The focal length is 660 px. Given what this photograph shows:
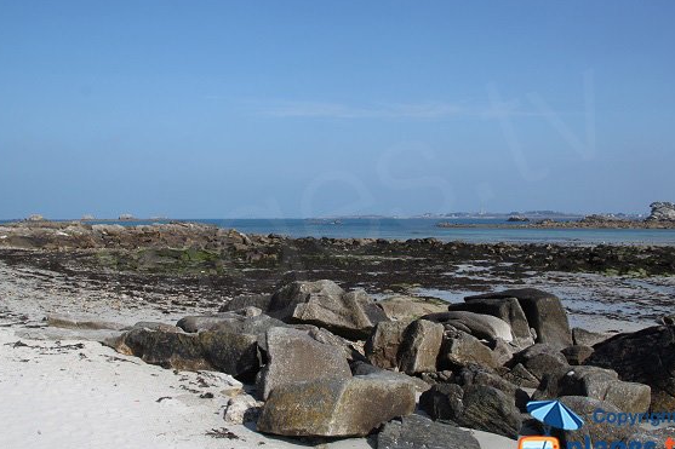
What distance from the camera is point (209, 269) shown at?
98.3 feet

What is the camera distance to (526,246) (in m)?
49.4

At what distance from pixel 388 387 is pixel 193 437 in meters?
2.22

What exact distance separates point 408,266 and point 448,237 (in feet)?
140

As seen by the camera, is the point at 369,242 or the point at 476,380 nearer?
the point at 476,380

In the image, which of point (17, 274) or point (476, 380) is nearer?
point (476, 380)

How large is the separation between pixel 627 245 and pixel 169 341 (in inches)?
1996

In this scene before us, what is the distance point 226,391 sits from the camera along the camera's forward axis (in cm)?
885

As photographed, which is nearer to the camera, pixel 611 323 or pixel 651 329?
pixel 651 329

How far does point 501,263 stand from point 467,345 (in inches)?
1051

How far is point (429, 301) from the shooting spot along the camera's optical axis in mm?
17194

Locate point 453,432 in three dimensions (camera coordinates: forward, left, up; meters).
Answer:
(7.33, -1.28, -2.30)

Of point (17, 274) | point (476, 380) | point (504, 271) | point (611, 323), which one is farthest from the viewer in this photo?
point (504, 271)

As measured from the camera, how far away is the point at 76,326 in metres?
12.2

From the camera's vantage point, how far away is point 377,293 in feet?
74.8

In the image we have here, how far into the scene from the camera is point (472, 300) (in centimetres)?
1464

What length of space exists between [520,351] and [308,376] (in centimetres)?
442

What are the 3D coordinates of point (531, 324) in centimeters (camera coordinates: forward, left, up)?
(1395, -407, -211)

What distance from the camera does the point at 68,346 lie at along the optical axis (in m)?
10.5

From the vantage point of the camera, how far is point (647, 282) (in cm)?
2757

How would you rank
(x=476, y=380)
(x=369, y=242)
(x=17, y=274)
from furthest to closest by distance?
(x=369, y=242) > (x=17, y=274) > (x=476, y=380)

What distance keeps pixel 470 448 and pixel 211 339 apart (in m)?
4.48

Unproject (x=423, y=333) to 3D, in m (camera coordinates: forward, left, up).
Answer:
(10.58, -1.37, -1.74)
